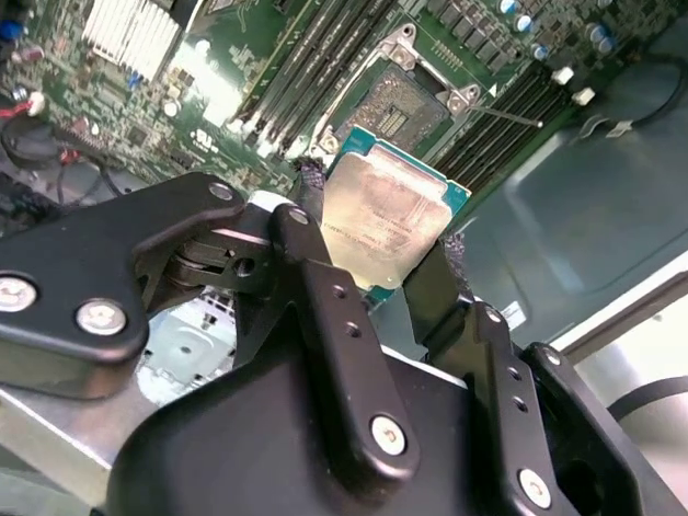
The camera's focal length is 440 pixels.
Which lies at the greater depth: pixel (486, 222) or pixel (470, 356)?
pixel (486, 222)

Check: pixel (162, 116) nearer than 16 centimetres to camera?
No

Would you say pixel (105, 248) or pixel (234, 147) is farther from the camera?
pixel (234, 147)

Tell me if pixel (70, 277) is nearer to the camera than 3 centimetres.
No

Report the point-to-point distance between pixel (162, 116) and pixel (234, 147). Measure in cm.
5.0

So how far is pixel (486, 222) from pixel (284, 284) in cm?
24.0

How far is pixel (70, 277) away from pixel (470, 356) in cm?
8.5

